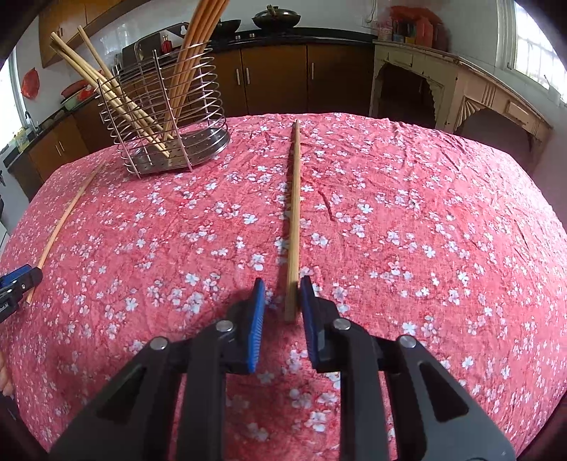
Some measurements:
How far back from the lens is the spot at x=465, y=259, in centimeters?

Close to 12.9 cm.

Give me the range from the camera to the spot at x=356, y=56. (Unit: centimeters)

Estimated at 89.0 cm.

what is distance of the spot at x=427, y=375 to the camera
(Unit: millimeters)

The spot at x=427, y=375 sits about 49 mm away.

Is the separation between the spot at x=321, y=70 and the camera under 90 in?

Yes.

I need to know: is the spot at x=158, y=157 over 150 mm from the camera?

Yes.

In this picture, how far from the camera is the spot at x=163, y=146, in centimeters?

It's 22.2 cm away.

